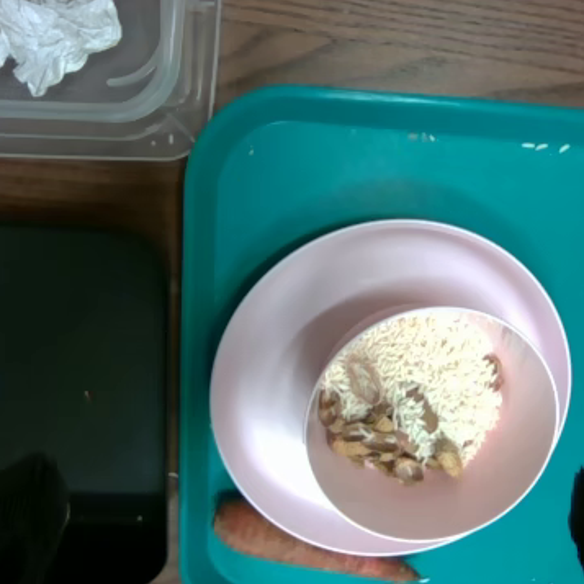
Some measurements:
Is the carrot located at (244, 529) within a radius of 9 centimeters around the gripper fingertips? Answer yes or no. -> no
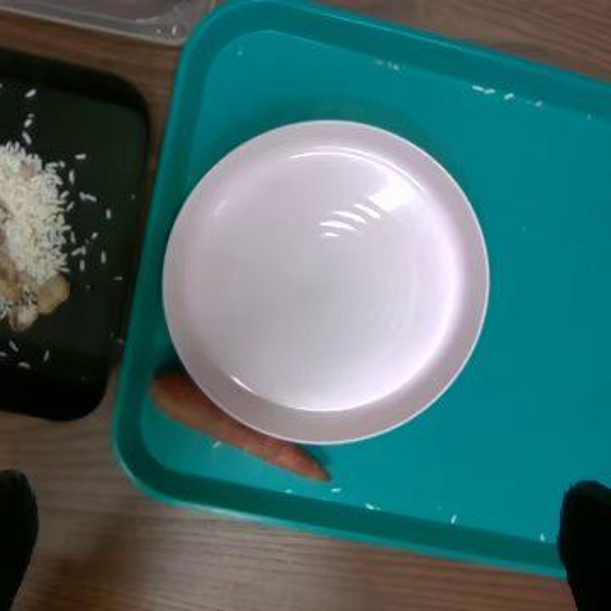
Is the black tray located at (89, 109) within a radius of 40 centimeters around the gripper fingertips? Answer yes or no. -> yes
